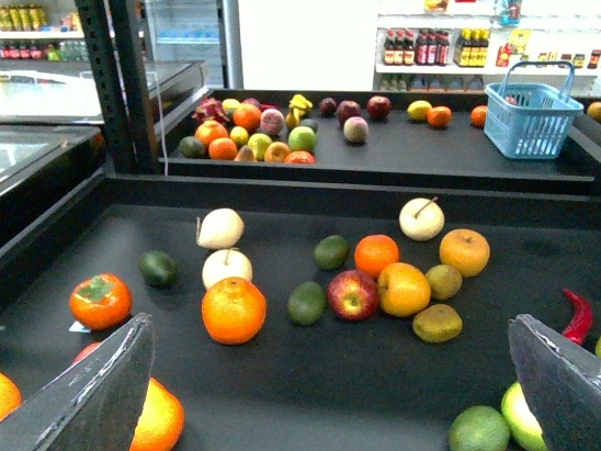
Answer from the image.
**Question:** Compute the depth of the lemon at [418, 108] in camera coordinates.
**Answer:** The lemon at [418, 108] is at a depth of 168.2 cm.

**Question:** Guess how far the spot at pixel [16, 417] is from the lens.
**Answer:** The spot at pixel [16, 417] has a depth from the camera of 6.7 cm.

**Question:** need distance the spot at pixel [342, 286] to the lemon at [418, 108]
**Answer:** The real-world distance between the spot at pixel [342, 286] and the lemon at [418, 108] is approximately 119.1 cm.

**Question:** What's the depth of the spot at pixel [80, 157] in this frame?
**Answer:** In camera coordinates, the spot at pixel [80, 157] has a depth of 101.8 cm.

